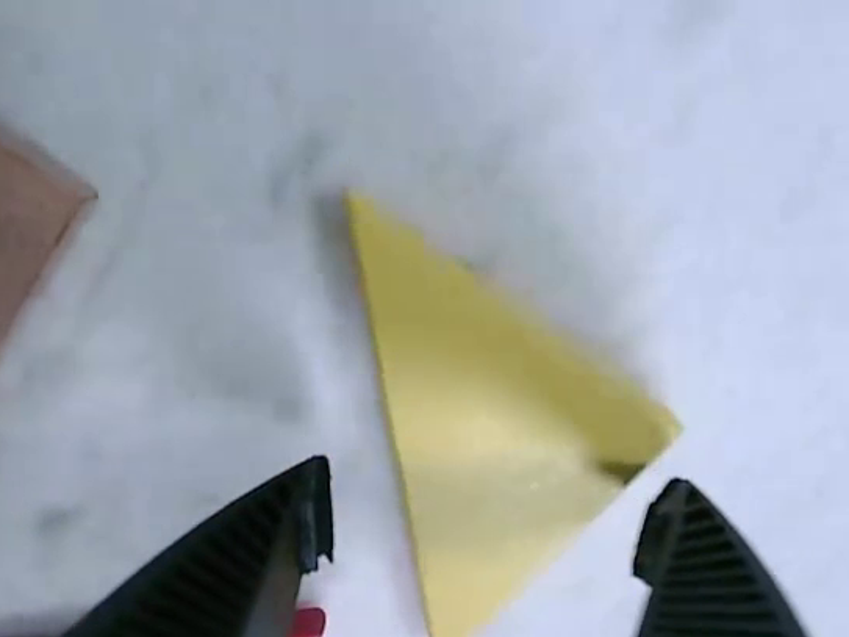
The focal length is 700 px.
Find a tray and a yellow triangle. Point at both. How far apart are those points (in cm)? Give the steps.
Tray: at (16, 233), depth ≈ 11.6 cm
Yellow triangle: at (490, 407), depth ≈ 12.7 cm
Difference in the image plane ≈ 8.5 cm
Depth difference = 12.7 - 11.6 = 1.1 cm
Total distance = √(difference in the image plane² + depth difference²) = √(8.5² + 1.1²) = 8.6 cm
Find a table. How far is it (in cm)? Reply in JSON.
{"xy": [554, 124], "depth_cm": 10.9}
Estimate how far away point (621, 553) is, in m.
0.144
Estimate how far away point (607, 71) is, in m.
0.105
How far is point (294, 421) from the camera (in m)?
0.133
